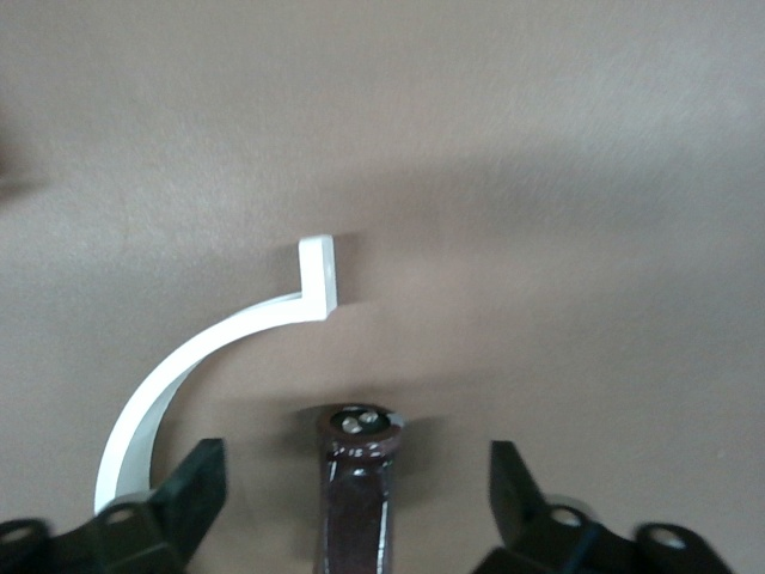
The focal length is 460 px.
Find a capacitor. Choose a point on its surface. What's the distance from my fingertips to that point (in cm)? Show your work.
Where the fingertips would meet: pixel (357, 467), depth ≈ 16.4 cm
Capacitor: pixel (354, 486), depth ≈ 15.1 cm
Forward = object depth - fingertip depth = 15.1 - 16.4 = -1.3 cm
Right of the fingertips ≈ 0.0 cm
Down from the fingertips ≈ 0.1 cm
Straight-line distance = sqrt(forward^2 + right^2 + down^2) = sqrt((-1.3)^2 + 0.0^2 + 0.1^2) = 1.3 cm
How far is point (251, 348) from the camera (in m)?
0.170
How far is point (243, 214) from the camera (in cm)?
16.2
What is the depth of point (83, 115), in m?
0.155
